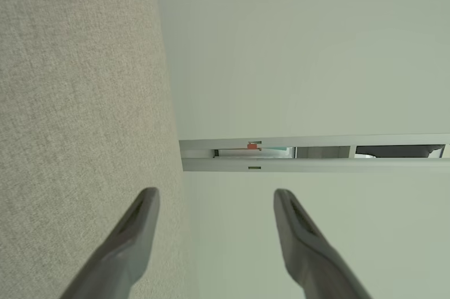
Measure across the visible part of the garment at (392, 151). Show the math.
Physical span ≈ 19.2 cm
Endpoints: (356, 151), (432, 151)
Span in the image = 432 − 356 = 76 px
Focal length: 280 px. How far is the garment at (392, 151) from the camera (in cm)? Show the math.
Distance from the camera = focal length × physical span ÷ span in the image = 280 × 19.2 ÷ 76 = 70.7 cm
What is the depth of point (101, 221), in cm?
22.1
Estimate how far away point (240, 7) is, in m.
0.601
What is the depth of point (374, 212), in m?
0.812
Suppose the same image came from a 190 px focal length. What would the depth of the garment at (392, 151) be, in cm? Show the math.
Distance from the camera = focal length × physical span ÷ span in the image = 190 × 19.2 ÷ 76 = 48.0 cm
